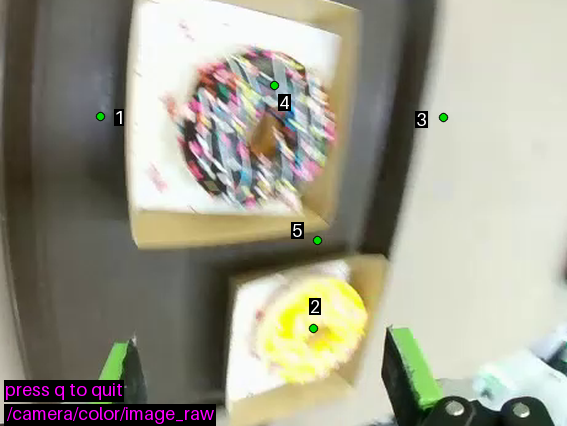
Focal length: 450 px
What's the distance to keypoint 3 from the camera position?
about 37.2 centimeters
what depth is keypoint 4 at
about 24.1 centimeters
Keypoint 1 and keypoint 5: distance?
about 18.9 centimeters
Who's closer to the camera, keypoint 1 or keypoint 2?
keypoint 1
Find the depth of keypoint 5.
about 34.8 centimeters
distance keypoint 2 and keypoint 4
about 18.9 centimeters
